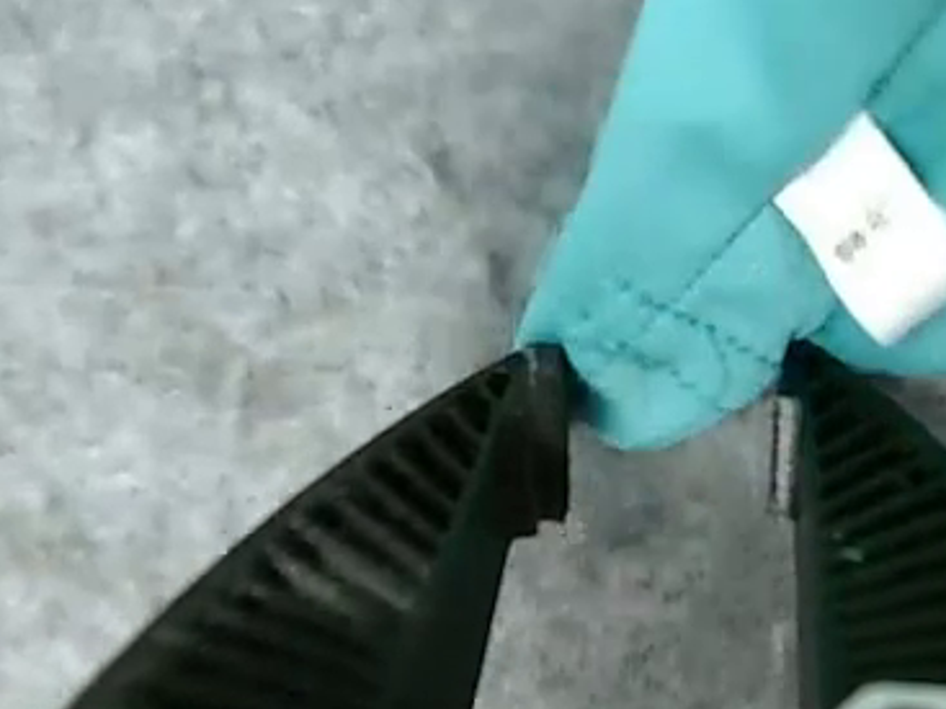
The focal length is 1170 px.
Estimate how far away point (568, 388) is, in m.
0.11
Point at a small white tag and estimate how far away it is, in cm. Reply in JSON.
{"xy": [882, 217], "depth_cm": 10.1}
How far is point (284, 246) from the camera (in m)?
0.11
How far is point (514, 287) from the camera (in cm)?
11.5
